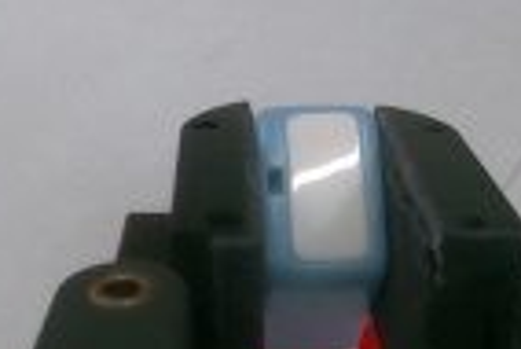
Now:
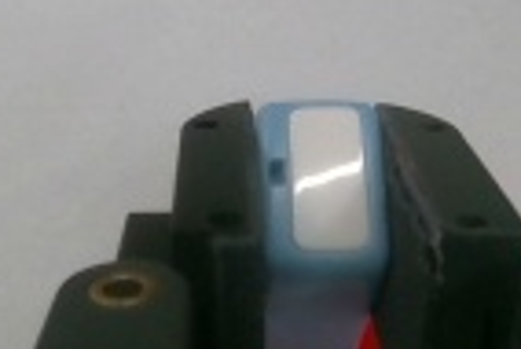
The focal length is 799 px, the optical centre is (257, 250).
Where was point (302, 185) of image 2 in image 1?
moved
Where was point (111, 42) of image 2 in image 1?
[76, 99]
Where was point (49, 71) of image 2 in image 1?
[20, 125]
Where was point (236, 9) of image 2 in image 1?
[187, 71]
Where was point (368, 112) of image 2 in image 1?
on the gripper
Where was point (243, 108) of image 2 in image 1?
on the gripper
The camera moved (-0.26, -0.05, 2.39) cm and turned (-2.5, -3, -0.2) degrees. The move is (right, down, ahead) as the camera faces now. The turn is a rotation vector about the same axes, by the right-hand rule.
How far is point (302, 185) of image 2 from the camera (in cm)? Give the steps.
In image 1: it moved, so can't triangulate
Estimated depth ≈ 10.3 cm
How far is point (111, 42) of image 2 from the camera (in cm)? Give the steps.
In image 1: (76, 99)
Lens distortion: small
Without the rotation = (76, 99) rotated by (2.5, 3, 0.2) degrees = (119, 64)
Shift in y = 64 − 42 = 22 px
Pixels from centre = 64 − 250 = -186 px
Depth = (focal length × move down − pixels from centre × move ahead) ÷ shift = (799 × (-0.05) − (-186) × 2.39) ÷ 22 = (-39.95 − (-444.54)) ÷ 22 = 404.59 ÷ 22 = 18.4 cm
